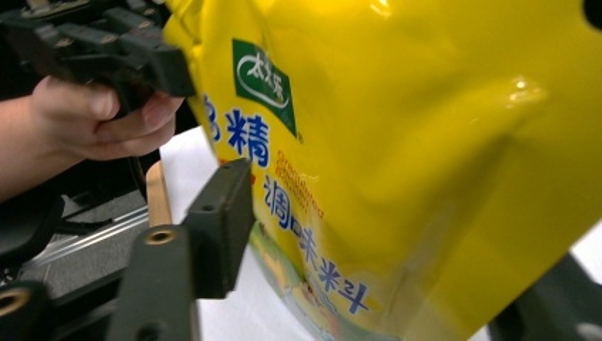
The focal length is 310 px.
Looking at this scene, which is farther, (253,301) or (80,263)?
(80,263)

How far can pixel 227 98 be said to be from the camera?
0.122 metres

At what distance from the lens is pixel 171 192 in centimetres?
32.1

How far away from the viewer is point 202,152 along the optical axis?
0.358m

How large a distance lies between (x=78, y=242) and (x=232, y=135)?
1.304 metres

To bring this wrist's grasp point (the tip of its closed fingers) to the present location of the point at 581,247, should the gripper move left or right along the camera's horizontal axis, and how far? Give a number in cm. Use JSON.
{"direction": "right", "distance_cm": 17.3}

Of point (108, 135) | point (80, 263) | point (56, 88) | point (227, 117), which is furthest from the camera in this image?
point (80, 263)

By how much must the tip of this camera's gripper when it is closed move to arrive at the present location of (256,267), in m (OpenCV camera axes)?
(-0.043, 0.068, 0.123)

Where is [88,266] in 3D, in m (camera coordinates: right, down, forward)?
(-0.729, 0.331, 1.054)

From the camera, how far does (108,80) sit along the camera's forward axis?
0.169 meters

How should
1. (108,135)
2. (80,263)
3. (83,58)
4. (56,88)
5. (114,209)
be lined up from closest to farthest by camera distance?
(83,58)
(56,88)
(108,135)
(80,263)
(114,209)

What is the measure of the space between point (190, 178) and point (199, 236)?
0.905ft

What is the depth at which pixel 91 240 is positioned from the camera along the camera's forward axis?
1.121m

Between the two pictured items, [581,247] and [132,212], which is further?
[132,212]

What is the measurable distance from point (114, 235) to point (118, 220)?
2.30 inches

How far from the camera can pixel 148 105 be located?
195mm

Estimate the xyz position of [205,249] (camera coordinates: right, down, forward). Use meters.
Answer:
(-0.021, 0.018, 0.069)

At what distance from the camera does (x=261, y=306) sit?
0.213m

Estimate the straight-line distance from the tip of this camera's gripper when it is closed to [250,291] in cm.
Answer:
14.5

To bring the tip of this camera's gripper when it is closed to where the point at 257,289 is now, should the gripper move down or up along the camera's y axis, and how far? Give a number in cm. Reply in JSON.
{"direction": "down", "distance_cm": 7.9}

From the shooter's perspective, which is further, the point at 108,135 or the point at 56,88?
the point at 108,135

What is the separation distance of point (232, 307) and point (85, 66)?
17.2 centimetres

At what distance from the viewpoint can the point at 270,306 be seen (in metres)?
0.212

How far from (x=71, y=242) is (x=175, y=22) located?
130.7 centimetres

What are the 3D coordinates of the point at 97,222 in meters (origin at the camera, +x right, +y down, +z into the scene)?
(-0.766, 0.197, 1.155)

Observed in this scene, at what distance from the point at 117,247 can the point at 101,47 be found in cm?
114.4

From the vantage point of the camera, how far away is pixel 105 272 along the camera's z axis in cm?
102.3
